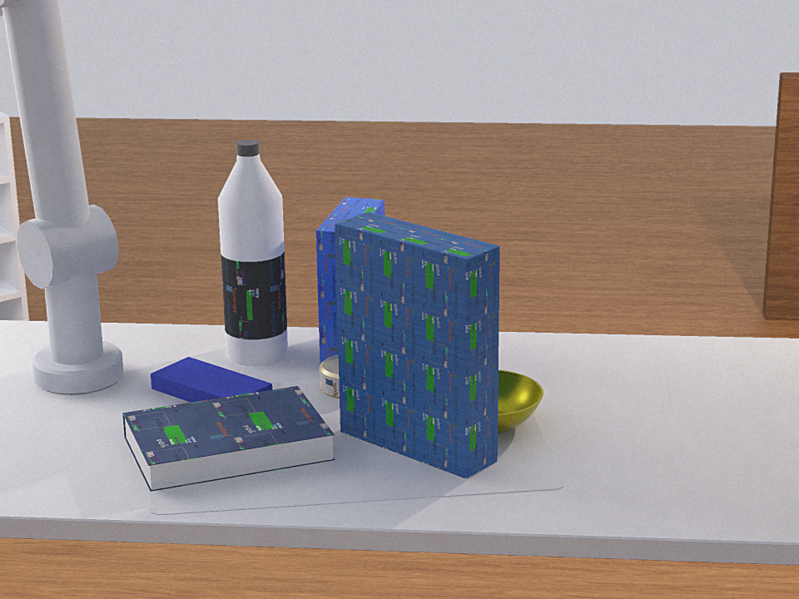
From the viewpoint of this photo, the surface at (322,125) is 6.62 m away.
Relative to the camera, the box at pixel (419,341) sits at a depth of 1.97 m.
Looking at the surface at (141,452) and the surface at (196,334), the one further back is the surface at (196,334).
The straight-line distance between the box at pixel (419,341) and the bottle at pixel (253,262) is 0.38 m.
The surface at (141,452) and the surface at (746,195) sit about 4.02 m from each other.
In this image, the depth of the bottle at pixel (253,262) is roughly 2.26 m.
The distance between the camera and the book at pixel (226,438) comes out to 2.02 m.
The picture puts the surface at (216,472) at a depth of 1.99 m.
